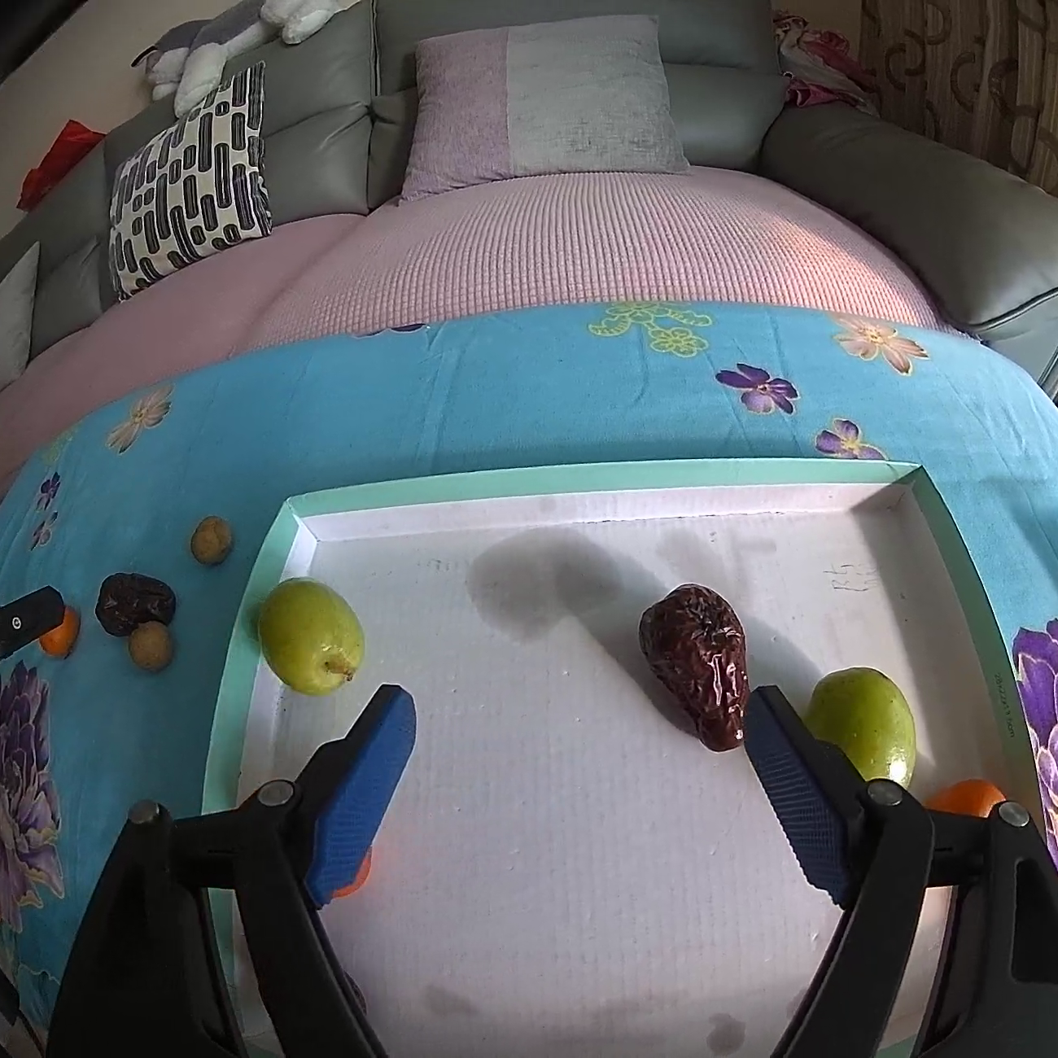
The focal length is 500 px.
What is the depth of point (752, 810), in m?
0.142
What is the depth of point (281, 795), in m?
0.068
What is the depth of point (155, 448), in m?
0.272
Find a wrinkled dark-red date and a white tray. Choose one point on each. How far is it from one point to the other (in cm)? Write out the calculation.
Wrinkled dark-red date: pixel (692, 637), depth: about 14.6 cm
White tray: pixel (584, 880), depth: about 13.4 cm
Difference across the image: about 8.4 cm
Depth difference = 14.6 - 13.4 = 1.2 cm
Straight-line distance = sqrt(difference across the image^2 + depth difference^2) = sqrt(8.4^2 + 1.2^2) = 8.5 cm
